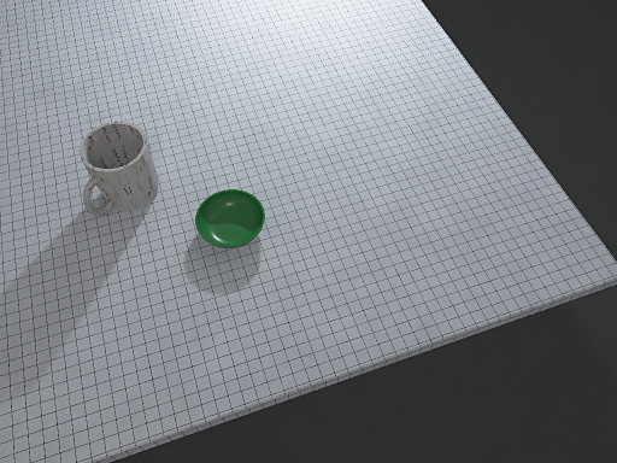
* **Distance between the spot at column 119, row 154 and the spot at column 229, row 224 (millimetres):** 193
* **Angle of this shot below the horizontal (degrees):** 58
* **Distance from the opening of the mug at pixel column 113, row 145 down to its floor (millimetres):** 97
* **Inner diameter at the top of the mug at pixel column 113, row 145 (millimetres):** 79
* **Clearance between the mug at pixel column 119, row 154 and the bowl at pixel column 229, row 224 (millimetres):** 75
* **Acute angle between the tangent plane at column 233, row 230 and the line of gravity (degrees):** 90
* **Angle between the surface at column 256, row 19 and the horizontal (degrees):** 0
